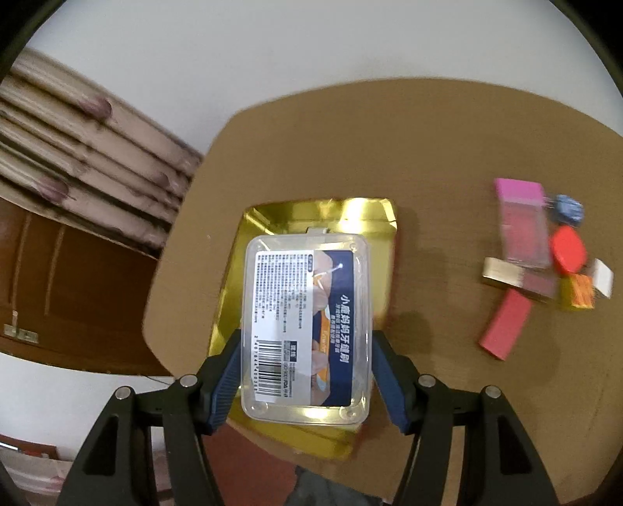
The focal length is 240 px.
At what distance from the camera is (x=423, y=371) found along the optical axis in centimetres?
18.8

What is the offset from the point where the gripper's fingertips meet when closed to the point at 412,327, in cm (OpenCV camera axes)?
(10.0, 2.5, 7.8)

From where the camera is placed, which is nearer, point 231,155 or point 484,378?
point 484,378

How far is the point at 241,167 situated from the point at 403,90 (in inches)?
13.04

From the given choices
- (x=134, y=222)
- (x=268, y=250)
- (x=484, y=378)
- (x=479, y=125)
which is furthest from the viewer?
(x=134, y=222)

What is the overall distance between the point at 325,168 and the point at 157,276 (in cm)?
41.6

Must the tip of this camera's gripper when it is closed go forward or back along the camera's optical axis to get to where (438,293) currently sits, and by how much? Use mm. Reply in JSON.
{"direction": "forward", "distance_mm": 75}

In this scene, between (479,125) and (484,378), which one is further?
(479,125)

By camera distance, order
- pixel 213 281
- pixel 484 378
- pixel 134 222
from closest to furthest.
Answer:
pixel 484 378 < pixel 213 281 < pixel 134 222

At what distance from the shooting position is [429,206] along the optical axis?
235mm

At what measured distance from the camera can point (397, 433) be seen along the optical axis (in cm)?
17.6

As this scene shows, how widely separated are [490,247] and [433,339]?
0.109 meters

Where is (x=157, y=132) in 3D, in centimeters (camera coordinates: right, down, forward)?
(-53.5, -46.7, 64.1)

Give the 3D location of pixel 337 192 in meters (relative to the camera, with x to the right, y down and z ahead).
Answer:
(0.039, -0.091, 0.299)

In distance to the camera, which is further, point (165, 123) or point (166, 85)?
point (165, 123)

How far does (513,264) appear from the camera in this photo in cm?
16.3

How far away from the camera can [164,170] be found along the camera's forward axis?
0.724 m

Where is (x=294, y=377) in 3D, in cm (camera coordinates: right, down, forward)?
(-0.6, 5.0, 9.7)

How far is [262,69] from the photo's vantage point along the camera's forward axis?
34.9 cm

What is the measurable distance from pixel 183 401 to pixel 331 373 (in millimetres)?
62

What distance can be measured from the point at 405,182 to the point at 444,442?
0.885ft

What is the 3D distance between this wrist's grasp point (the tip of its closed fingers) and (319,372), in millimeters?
35

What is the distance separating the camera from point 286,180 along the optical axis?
13.81 inches

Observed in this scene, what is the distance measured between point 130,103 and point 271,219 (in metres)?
0.682

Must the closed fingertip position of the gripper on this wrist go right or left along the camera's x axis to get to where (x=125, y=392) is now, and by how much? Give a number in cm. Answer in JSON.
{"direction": "left", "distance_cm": 6.8}

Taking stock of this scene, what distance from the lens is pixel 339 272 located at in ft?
0.346

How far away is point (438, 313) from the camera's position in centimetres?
19.9
